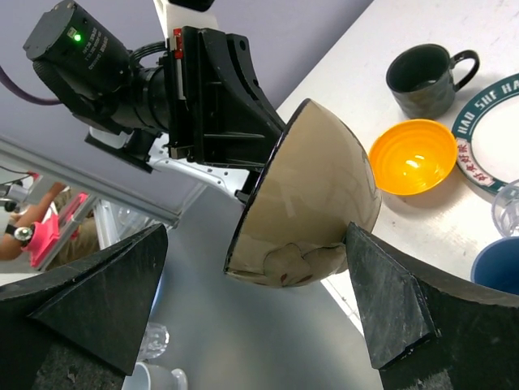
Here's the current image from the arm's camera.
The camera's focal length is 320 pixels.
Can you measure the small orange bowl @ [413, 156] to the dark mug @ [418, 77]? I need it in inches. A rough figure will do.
Looks like 5 in.

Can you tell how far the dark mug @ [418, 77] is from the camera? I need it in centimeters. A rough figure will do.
I'd estimate 52 cm.

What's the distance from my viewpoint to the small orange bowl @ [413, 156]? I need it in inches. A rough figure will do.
The small orange bowl @ [413, 156] sits about 20 in away.

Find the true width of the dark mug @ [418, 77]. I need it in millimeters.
That'd be about 103 mm.

